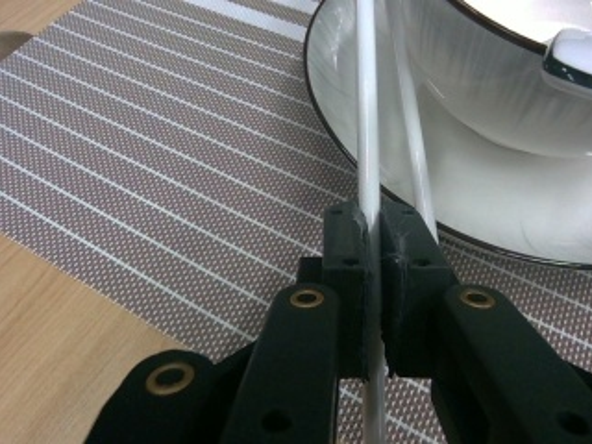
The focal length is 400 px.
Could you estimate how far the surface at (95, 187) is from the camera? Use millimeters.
173 millimeters.
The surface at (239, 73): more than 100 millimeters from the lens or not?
Yep.
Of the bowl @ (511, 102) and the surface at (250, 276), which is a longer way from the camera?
The surface at (250, 276).
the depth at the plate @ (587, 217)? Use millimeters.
137 millimeters.
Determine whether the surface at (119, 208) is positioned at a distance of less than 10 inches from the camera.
Yep.
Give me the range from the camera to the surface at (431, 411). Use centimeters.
12.0 centimeters.
